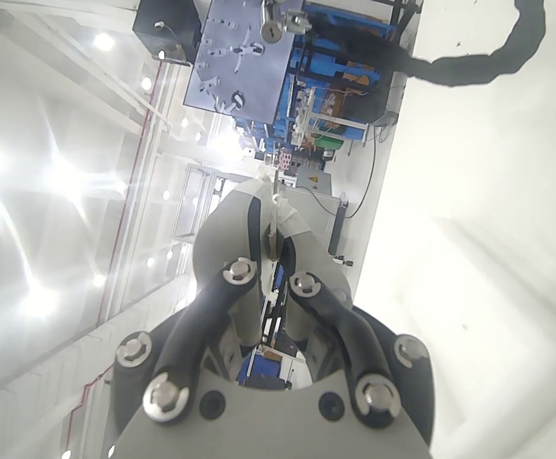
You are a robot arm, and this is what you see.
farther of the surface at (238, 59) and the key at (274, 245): surface at (238, 59)
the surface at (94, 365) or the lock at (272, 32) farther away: surface at (94, 365)
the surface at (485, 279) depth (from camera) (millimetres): 310
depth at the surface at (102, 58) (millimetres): 4478
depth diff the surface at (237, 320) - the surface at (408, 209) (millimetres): -452
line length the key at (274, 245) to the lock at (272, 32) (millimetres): 197
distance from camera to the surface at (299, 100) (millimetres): 3842
